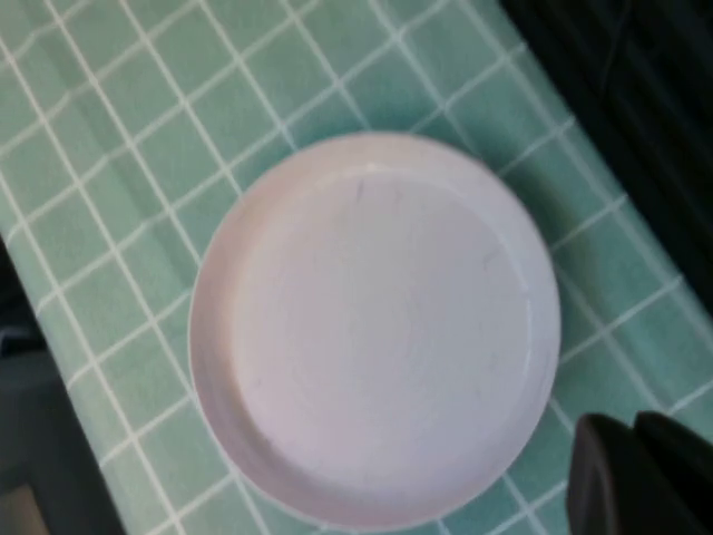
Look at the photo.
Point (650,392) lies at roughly 33 cm from the camera.
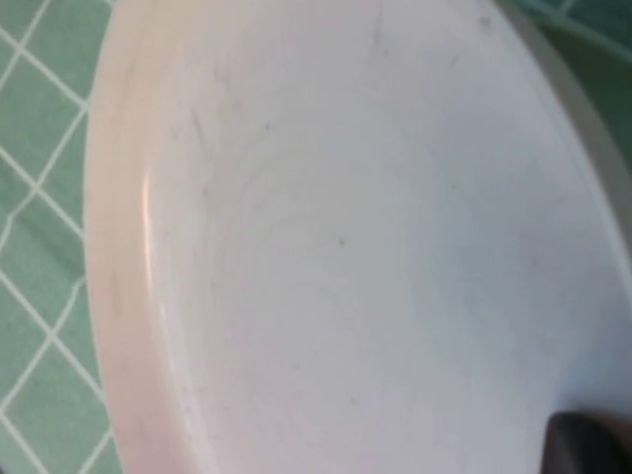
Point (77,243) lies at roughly 32 cm from the camera.
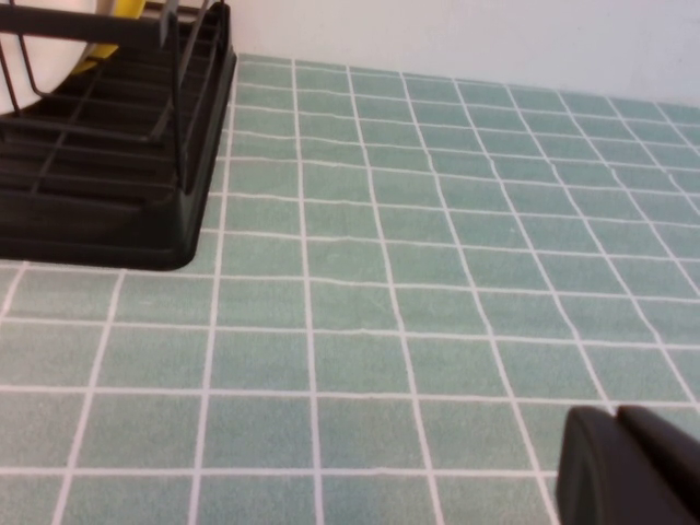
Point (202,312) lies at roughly 32 cm from the camera.
